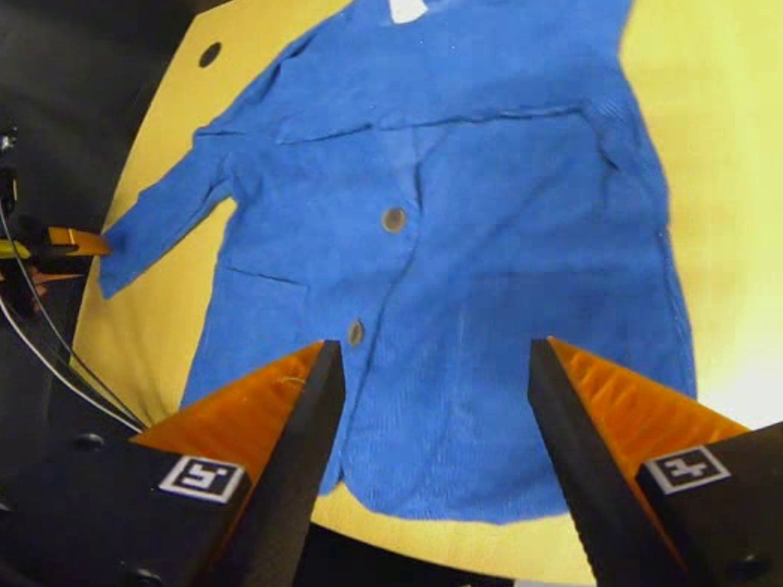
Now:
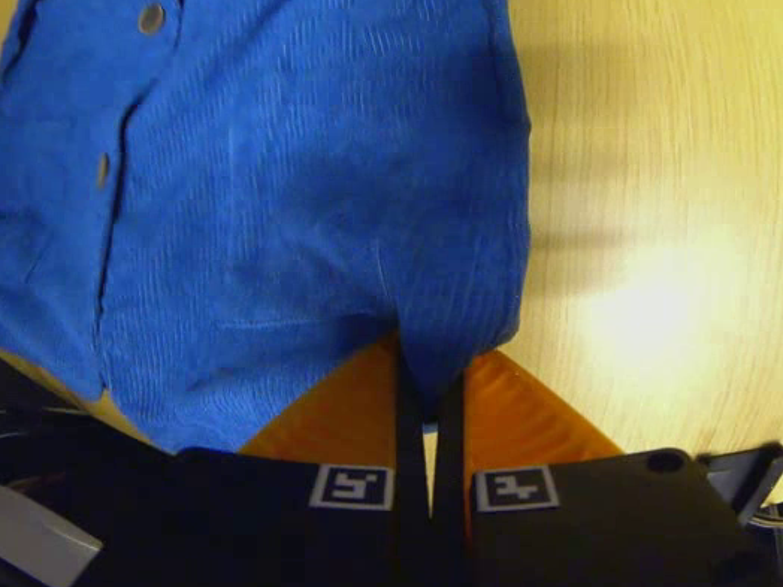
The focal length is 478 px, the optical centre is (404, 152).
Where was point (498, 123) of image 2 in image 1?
[657, 322]
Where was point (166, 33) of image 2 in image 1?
[408, 233]
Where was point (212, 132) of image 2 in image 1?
[452, 316]
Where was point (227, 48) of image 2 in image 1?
[466, 256]
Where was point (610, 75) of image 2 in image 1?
[730, 286]
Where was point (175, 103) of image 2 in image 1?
[422, 292]
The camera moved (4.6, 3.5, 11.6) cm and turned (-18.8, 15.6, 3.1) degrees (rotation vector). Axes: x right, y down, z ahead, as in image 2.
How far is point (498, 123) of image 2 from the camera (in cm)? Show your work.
In image 1: (657, 322)
Lens distortion: too large to triangulate
Depth: about 19.6 cm
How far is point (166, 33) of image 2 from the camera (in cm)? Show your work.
In image 1: (408, 233)
Lens distortion: too large to triangulate
Depth: about 25.6 cm
